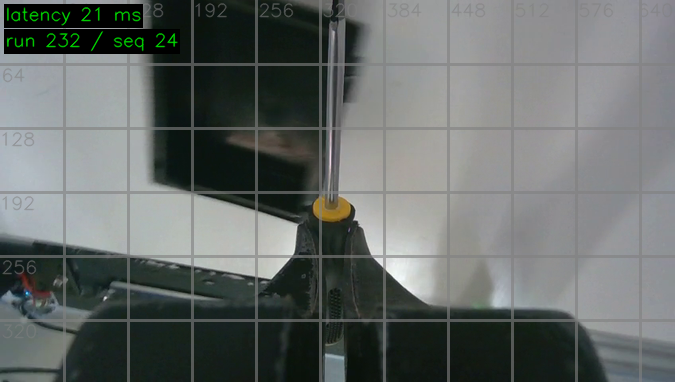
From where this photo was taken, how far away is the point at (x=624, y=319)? 38 cm or so.
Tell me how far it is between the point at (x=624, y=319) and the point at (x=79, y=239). Best guess: 64 cm.
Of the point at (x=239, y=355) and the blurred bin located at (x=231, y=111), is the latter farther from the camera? yes
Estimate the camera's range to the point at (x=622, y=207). About 31 cm.
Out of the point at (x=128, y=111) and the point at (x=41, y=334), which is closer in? It's the point at (x=128, y=111).
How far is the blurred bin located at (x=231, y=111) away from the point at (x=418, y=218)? 20 cm
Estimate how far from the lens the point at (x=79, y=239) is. Depth: 40 cm.
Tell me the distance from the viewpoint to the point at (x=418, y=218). It's 34 cm away.
